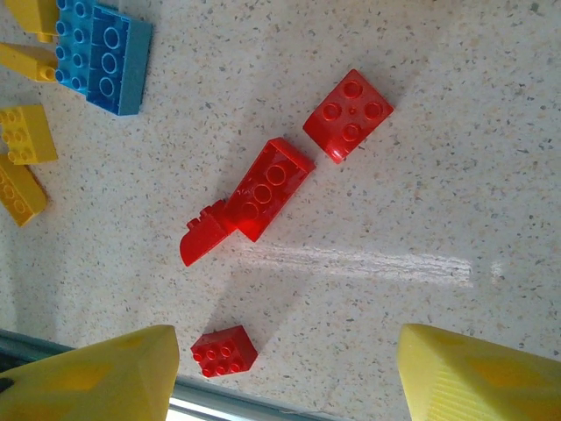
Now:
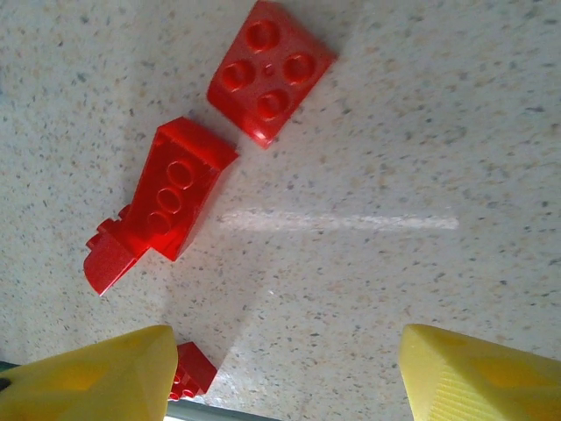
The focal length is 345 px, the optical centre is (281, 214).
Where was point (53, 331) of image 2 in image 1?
[114, 312]
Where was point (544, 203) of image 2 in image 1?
[530, 216]
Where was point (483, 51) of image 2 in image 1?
[489, 112]
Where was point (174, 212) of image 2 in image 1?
[265, 203]
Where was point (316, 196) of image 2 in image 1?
[367, 202]
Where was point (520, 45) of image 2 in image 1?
[512, 110]
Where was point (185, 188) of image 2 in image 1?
[277, 185]
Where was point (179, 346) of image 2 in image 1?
[227, 330]
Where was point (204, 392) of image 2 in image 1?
[246, 371]
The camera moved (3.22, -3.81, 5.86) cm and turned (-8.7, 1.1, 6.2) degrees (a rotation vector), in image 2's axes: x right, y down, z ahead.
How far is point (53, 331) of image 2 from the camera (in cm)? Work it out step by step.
In image 1: (114, 312)
Lens distortion: small
Corrected for the turn = (114, 312) rotated by (8.7, -1.1, -6.2) degrees = (120, 275)
Parallax in x = 120 - 53 = 67 px
Pixels from centre = 120 - 281 = -161 px
Depth = (focal length × move right - pixels from centre × move ahead) / parallax = (345 × 3.22 - (-161) × 5.86) / 67 = (1110.9 - (-943.46)) / 67 = 2054.36 / 67 = 30.7 cm
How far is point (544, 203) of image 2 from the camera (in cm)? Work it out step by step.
In image 1: (530, 216)
Lens distortion: small
Corrected for the turn = (530, 216) rotated by (8.7, -1.1, -6.2) degrees = (520, 137)
Parallax in y = 137 - 203 = -66 px
Pixels from centre = 137 - 214 = -77 px
Depth = (focal length × move down - pixels from centre × move ahead) / parallax = (345 × (-3.81) - (-77) × 5.86) / (-66) = (-1314.45 - (-451.22)) / (-66) = -863.23 / (-66) = 13.1 cm
